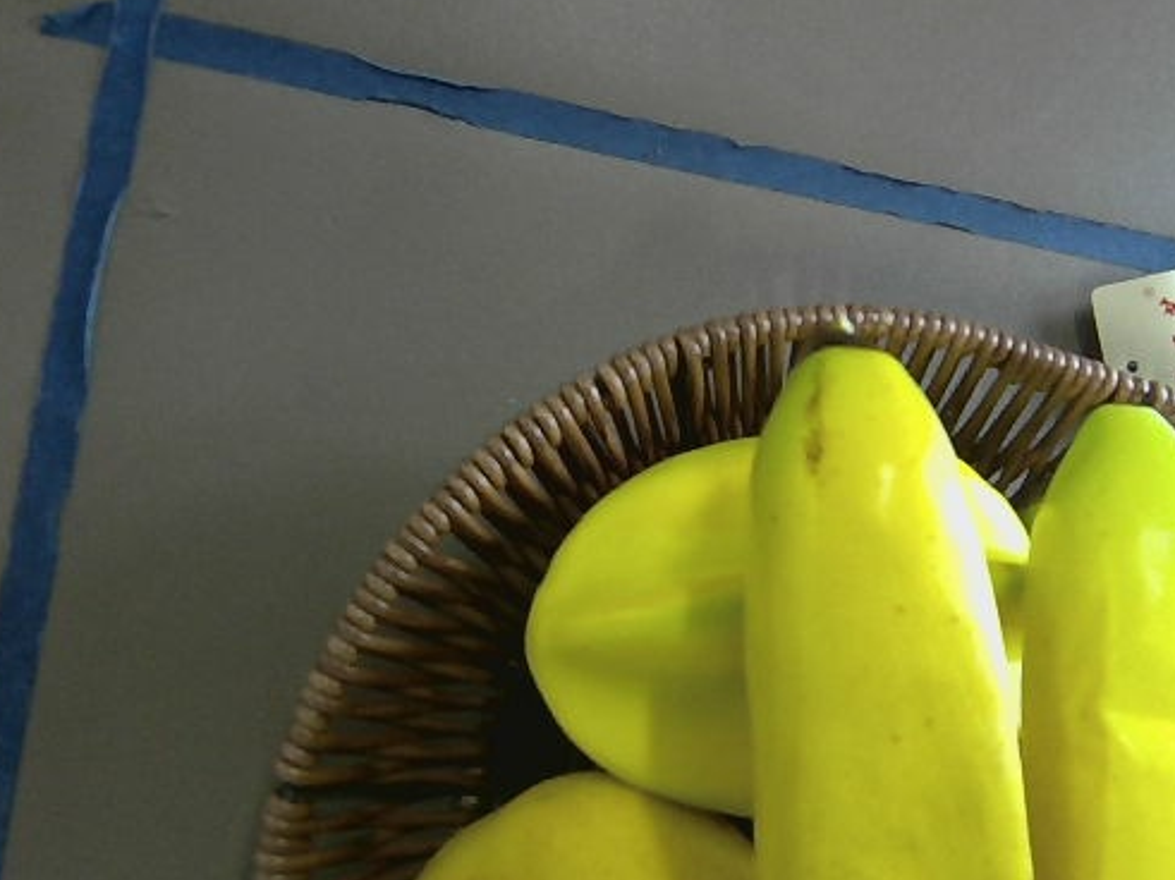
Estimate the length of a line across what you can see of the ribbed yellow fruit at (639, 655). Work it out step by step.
Physical size ≈ 5.7 cm
Endpoints: (638, 786), (642, 473)
Size in pixels = √((642 − 638)² + (786 − 473)²) = 313 px
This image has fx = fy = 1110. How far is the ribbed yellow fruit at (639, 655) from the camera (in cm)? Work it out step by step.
Depth = focal length × physical size ÷ size in pixels = 1110 × 5.7 ÷ 313 = 20.2 cm
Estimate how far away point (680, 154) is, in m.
0.259
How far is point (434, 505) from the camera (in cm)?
20.2
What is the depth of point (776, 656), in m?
0.162
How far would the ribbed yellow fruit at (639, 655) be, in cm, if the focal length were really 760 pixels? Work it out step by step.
Depth = focal length × physical size ÷ size in pixels = 760 × 5.7 ÷ 313 = 13.8 cm
